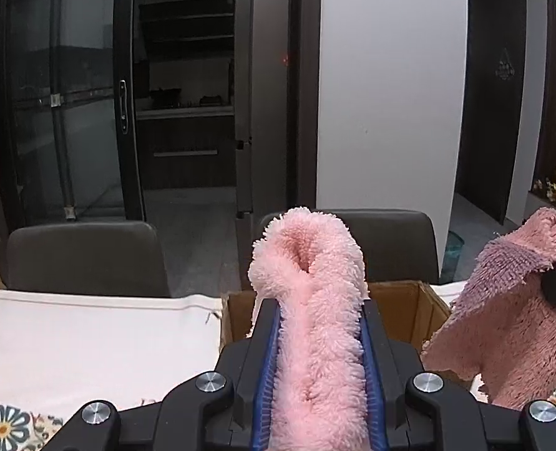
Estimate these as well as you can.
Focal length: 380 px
Q: What depth would a depth sensor at the camera report for the spot at pixel (65, 12)?
A) 1.98 m
B) 1.26 m
A: B) 1.26 m
Q: Ranking the spot at pixel (26, 98) and the spot at pixel (496, 73) by distance from the camera, which comes out farther?
A) the spot at pixel (496, 73)
B) the spot at pixel (26, 98)
A: A) the spot at pixel (496, 73)
Q: does the spot at pixel (423, 227) sit further than 0.5 m away from the lens
A) Yes
B) No
A: A) Yes
Q: nearer the camera? the spot at pixel (500, 109) or the spot at pixel (467, 160)
A) the spot at pixel (500, 109)
B) the spot at pixel (467, 160)
A: A) the spot at pixel (500, 109)
